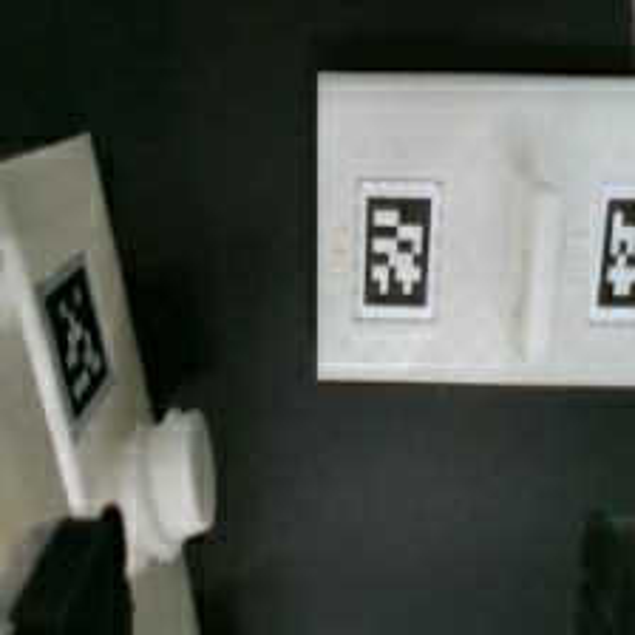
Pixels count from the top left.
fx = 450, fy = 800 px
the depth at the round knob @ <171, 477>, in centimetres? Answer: About 12.3 centimetres.
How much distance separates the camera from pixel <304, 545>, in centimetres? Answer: About 17.0 centimetres.
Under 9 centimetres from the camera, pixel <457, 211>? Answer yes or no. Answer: No.
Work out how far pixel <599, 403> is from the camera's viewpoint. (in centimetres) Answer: About 16.2 centimetres.
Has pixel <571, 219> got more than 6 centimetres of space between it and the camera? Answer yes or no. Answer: Yes.
